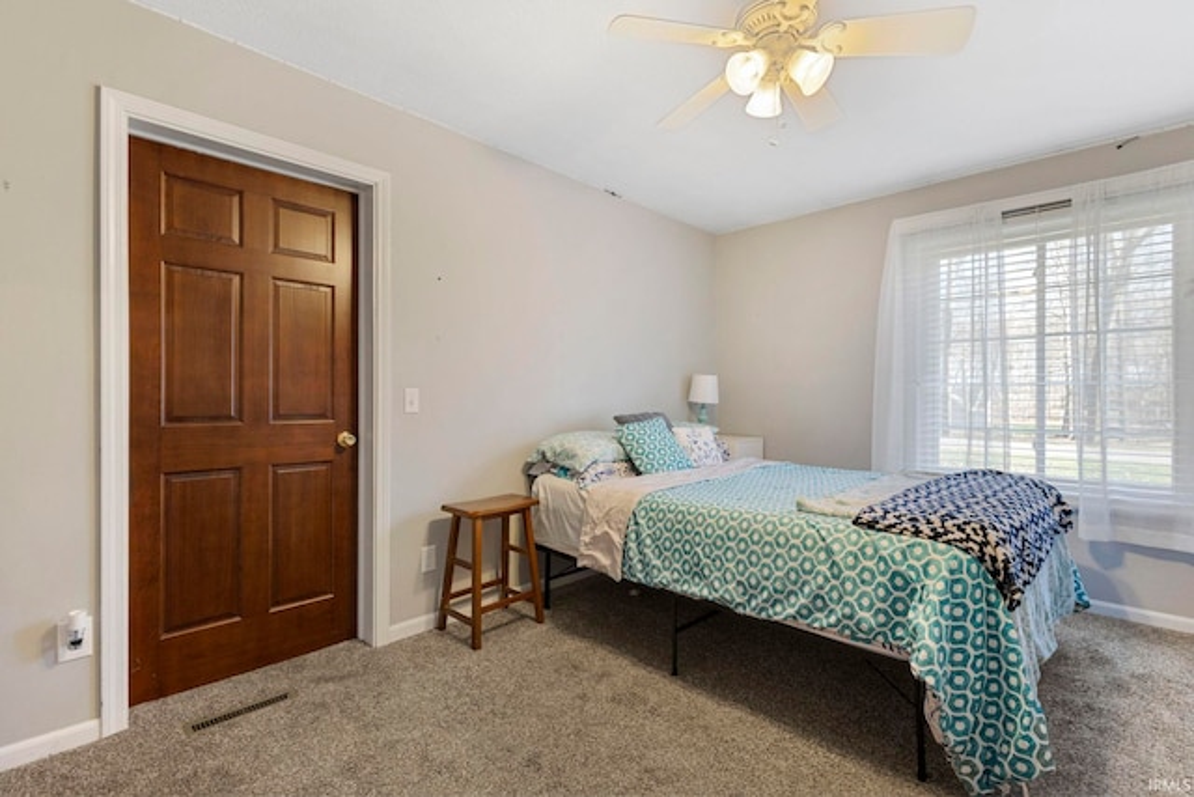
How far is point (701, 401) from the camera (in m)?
4.184
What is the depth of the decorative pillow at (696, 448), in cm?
345.3
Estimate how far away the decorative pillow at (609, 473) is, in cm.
284.2
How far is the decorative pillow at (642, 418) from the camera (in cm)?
338.7
